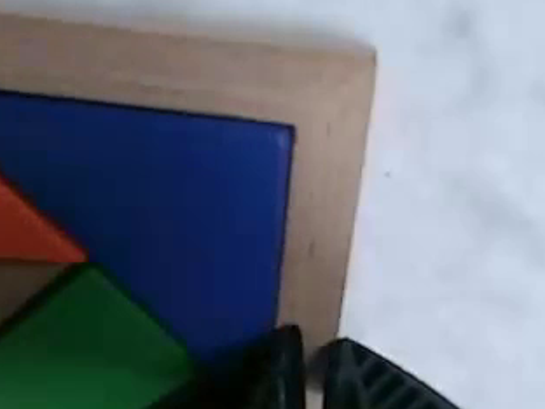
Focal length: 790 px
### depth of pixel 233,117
Approximately 0.120 m.

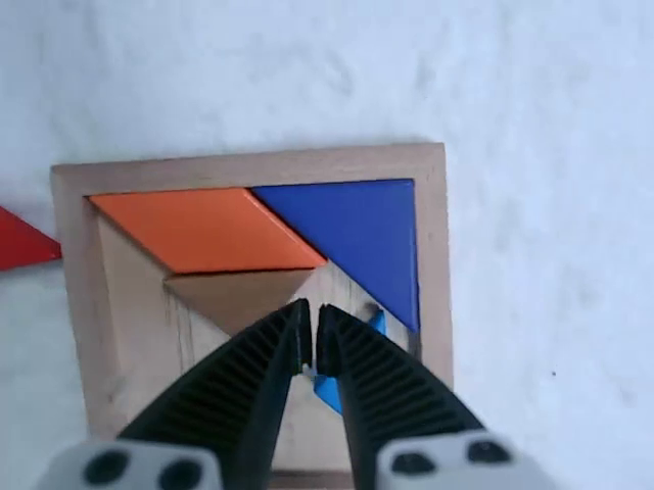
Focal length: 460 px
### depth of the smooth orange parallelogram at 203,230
Approximately 0.152 m.

